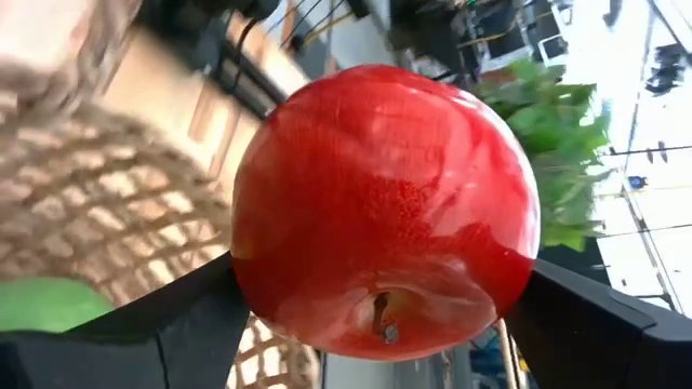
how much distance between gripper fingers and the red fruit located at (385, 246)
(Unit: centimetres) about 4.0 centimetres
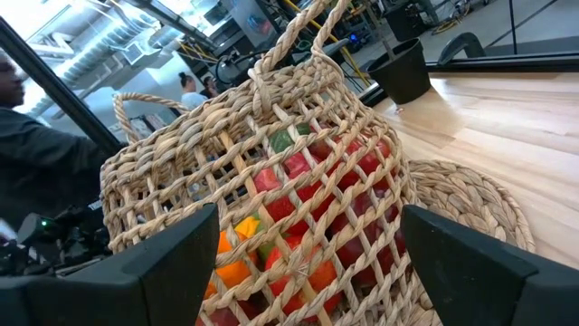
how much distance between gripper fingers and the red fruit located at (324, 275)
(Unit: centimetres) about 10.3 centimetres
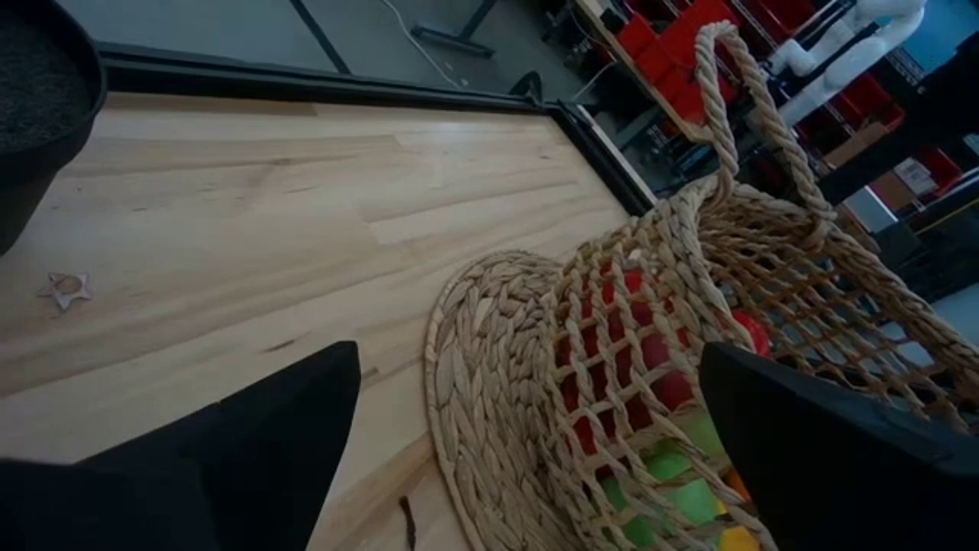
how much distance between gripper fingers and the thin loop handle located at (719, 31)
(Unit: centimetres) about 31.8 centimetres
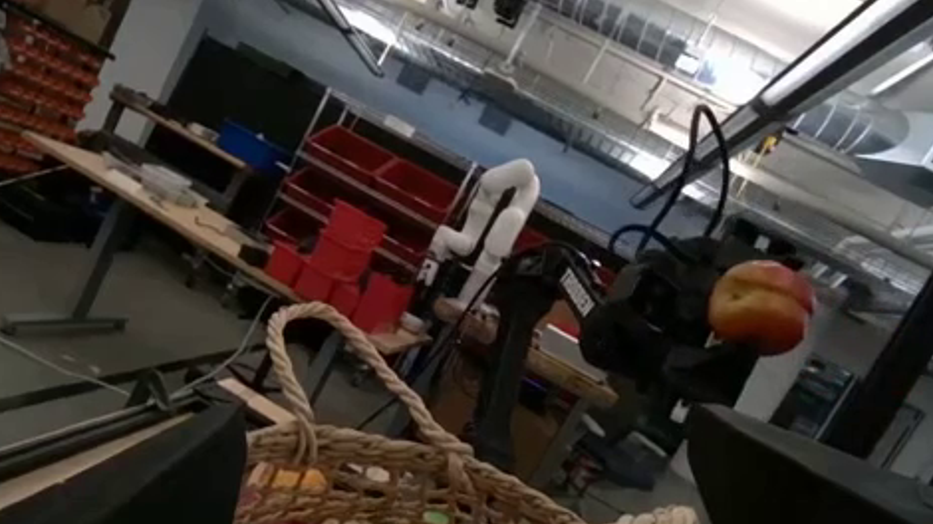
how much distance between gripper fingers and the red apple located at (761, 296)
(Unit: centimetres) about 39.8 centimetres
